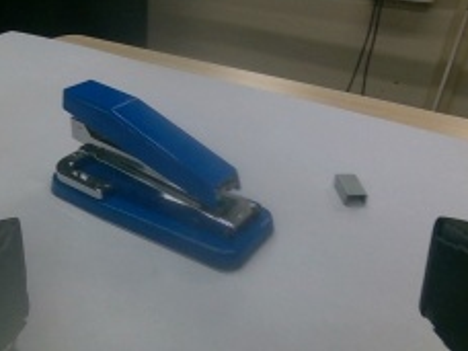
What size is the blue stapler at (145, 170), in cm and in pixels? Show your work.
Real span ≈ 12.9 cm
Edges: (74, 135), (269, 233)
Span in pixels = √((269 − 74)² + (233 − 135)²) = 218 px
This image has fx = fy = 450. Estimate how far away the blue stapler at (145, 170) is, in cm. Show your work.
Depth = focal length × real span ÷ span in pixels = 450 × 12.9 ÷ 218 = 26.6 cm
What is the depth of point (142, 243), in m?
0.23
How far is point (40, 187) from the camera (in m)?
0.28
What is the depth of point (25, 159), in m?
0.31
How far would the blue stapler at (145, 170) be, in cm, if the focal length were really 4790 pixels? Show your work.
Depth = focal length × real span ÷ span in pixels = 4790 × 12.9 ÷ 218 = 283.4 cm
